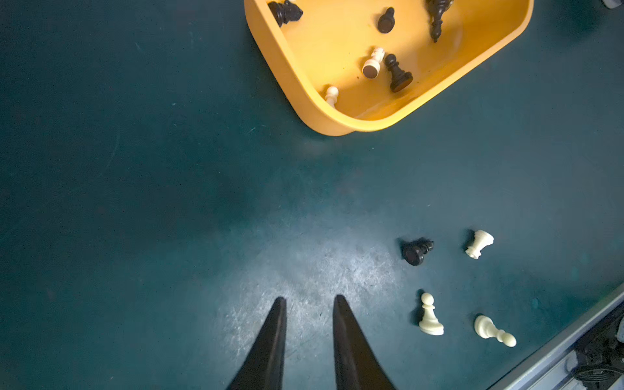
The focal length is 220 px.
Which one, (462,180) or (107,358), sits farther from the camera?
(462,180)

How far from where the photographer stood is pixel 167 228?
0.537 feet

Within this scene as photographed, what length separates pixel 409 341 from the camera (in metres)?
0.215

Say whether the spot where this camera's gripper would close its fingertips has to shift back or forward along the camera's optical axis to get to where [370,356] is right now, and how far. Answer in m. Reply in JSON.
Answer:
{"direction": "back", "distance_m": 0.031}

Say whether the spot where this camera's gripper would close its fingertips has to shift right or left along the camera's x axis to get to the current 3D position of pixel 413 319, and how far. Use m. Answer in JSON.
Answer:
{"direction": "right", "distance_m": 0.104}

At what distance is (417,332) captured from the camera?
218 mm

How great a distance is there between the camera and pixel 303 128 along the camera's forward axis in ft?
0.641

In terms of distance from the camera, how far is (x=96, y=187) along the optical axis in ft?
0.502

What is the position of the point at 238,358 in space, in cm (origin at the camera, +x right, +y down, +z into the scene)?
(-5.6, 12.5, 17.3)

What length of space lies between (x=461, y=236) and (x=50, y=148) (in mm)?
360

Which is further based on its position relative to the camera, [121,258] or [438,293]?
[438,293]

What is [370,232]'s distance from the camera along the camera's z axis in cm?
20.8

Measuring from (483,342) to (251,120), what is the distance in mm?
327

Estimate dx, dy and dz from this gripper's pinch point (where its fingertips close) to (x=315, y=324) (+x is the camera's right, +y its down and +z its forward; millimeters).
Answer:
(5, 60, 95)

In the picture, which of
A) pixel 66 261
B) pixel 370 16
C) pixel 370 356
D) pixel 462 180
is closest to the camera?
pixel 370 356

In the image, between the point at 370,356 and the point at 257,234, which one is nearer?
the point at 370,356

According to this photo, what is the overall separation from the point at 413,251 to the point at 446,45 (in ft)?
0.692

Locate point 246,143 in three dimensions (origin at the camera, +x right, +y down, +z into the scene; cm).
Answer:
(-5.2, -3.6, 18.1)

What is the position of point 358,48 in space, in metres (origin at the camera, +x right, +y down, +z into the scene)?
(0.047, -0.127, 0.210)

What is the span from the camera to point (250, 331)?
0.576 feet

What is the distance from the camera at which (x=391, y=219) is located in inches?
8.44

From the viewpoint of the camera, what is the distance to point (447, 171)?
0.772ft

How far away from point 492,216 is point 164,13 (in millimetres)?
368

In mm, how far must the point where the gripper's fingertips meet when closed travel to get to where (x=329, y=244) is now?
103

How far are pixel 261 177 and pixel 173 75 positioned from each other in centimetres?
9.9

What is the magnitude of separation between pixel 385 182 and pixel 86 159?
23.9cm

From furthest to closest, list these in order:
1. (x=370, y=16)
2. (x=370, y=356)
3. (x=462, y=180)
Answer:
(x=462, y=180)
(x=370, y=16)
(x=370, y=356)
